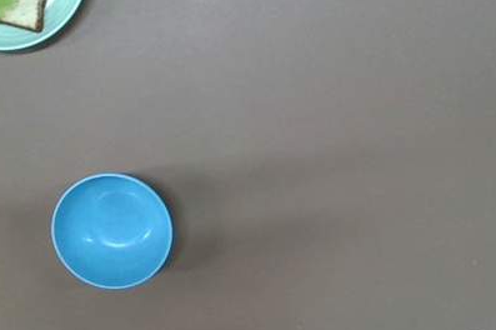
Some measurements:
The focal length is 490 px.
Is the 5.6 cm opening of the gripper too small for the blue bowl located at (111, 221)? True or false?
true
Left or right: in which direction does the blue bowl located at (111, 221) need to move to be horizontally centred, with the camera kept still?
right
